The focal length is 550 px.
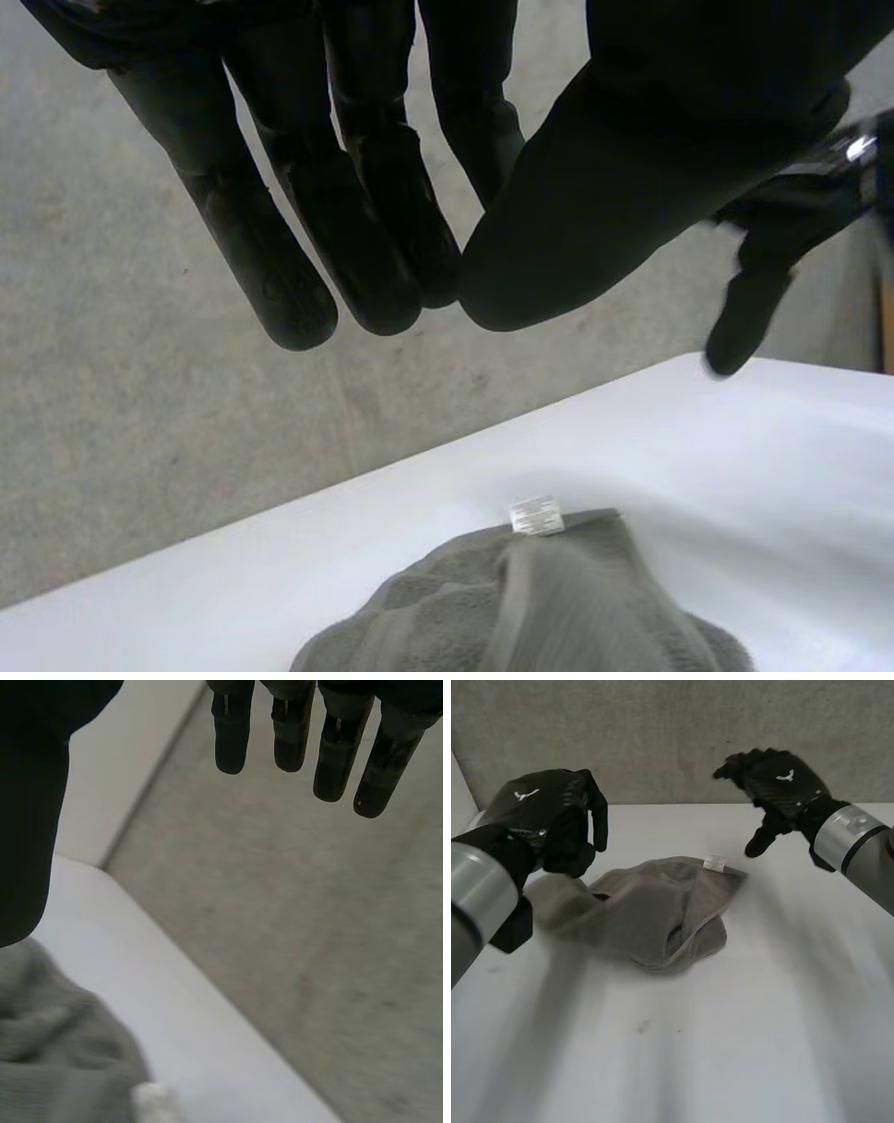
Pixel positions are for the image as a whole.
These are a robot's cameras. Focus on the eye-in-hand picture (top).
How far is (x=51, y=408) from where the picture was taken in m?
0.60

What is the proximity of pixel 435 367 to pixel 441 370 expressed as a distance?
0.01 meters

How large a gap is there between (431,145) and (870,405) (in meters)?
0.63

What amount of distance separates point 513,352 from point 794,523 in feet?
1.48

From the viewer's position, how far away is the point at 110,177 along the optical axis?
0.60m

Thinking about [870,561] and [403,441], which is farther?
[403,441]

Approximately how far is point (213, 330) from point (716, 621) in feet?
1.92

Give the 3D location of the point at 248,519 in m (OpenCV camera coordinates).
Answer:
(-0.251, 0.226, 0.688)

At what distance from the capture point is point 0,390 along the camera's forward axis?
581 mm

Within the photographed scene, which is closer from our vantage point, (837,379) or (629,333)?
(837,379)

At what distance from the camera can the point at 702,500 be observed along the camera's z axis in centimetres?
51.4

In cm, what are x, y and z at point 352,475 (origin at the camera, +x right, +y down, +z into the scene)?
(-13.1, 18.4, 75.1)

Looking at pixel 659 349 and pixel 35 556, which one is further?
pixel 659 349

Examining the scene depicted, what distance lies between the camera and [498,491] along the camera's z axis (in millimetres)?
631

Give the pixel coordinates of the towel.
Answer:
(559, 617)

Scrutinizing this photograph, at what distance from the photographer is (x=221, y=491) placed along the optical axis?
0.68 m

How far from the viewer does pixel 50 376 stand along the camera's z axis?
59.7 cm

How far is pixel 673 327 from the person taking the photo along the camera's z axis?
977 millimetres
